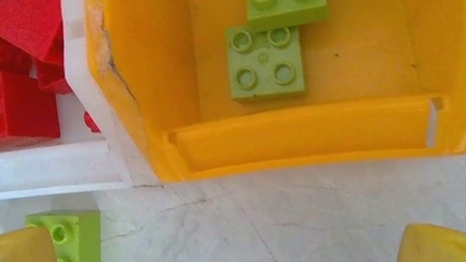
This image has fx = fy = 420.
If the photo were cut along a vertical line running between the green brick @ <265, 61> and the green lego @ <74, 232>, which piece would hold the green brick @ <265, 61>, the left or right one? right
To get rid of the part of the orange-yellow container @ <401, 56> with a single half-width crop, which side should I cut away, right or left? right
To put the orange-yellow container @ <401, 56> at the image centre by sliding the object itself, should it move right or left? left
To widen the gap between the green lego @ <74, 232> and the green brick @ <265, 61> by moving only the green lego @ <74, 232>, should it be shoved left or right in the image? left
